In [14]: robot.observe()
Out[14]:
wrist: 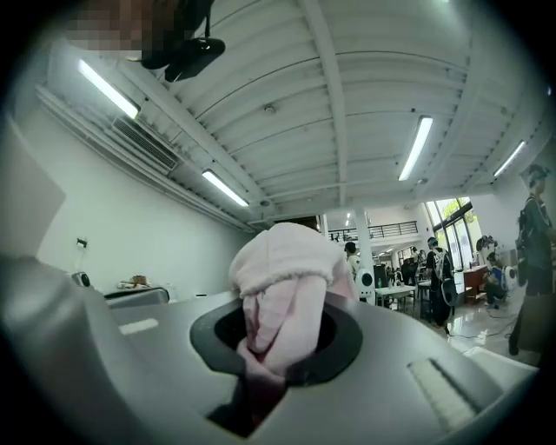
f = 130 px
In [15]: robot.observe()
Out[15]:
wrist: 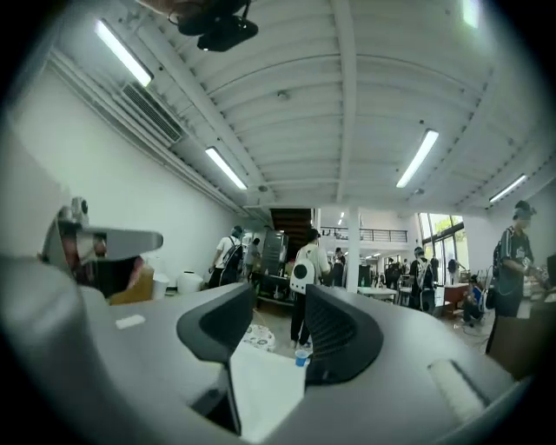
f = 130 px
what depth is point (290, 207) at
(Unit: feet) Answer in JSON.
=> {"result_ft": 11.5}
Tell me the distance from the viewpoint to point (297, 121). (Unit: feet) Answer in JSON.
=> {"result_ft": 4.8}
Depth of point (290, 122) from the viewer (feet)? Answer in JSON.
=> {"result_ft": 5.0}
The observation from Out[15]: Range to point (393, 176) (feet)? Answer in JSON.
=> {"result_ft": 6.4}
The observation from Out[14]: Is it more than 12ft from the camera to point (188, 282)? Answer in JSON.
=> {"result": false}
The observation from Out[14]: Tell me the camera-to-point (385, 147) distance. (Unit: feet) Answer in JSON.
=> {"result_ft": 4.9}
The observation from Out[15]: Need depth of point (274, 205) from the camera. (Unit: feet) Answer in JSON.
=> {"result_ft": 11.5}
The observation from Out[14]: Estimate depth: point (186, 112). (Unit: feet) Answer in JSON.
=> {"result_ft": 3.6}
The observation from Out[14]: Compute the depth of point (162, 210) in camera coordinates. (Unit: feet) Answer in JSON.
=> {"result_ft": 6.9}
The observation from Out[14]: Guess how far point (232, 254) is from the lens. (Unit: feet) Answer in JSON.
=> {"result_ft": 12.4}
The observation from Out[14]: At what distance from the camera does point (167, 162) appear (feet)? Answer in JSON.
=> {"result_ft": 5.4}
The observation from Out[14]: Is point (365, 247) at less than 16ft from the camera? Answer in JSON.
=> {"result": true}
